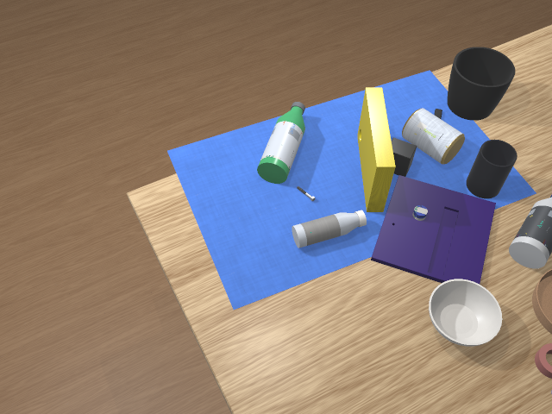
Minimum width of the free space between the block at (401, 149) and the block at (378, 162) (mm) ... 9
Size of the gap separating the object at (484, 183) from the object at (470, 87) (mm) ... 136
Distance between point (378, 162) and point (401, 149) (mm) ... 144
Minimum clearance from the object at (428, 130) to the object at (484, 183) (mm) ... 49
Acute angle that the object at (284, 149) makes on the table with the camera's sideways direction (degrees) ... 73
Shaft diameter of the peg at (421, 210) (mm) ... 25
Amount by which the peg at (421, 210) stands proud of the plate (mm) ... 16
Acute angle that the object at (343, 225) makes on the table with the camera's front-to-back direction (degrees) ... 71
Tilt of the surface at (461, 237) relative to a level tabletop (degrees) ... 0
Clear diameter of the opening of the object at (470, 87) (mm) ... 119
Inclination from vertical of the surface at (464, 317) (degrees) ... 90
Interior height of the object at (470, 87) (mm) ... 104
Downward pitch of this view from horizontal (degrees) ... 54
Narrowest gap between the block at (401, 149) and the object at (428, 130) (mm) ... 28
